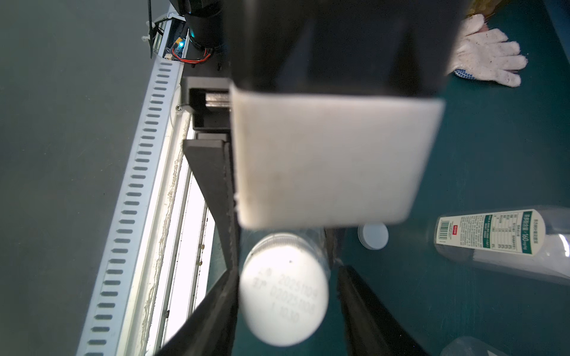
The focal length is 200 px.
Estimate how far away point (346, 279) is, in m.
0.09
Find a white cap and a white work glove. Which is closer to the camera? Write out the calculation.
White cap: pixel (283, 279), depth ≈ 8.2 cm
White work glove: pixel (484, 57), depth ≈ 38.7 cm
Depths: 8.2 < 38.7
Closer to the camera: white cap
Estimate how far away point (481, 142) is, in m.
0.36
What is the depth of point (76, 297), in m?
0.23
